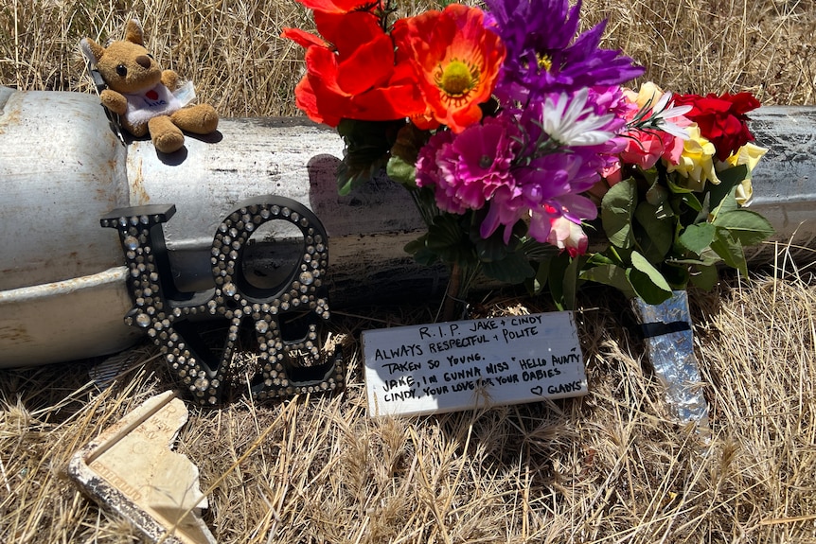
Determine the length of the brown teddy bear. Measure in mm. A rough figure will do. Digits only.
127

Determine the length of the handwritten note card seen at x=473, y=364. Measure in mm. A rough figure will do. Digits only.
203

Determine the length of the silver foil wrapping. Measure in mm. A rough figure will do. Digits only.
132

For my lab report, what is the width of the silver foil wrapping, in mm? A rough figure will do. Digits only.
43

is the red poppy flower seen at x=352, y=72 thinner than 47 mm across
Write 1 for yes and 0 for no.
0

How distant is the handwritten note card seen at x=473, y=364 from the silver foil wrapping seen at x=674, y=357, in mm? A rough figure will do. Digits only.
208

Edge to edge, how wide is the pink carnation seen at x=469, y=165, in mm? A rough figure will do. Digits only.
78

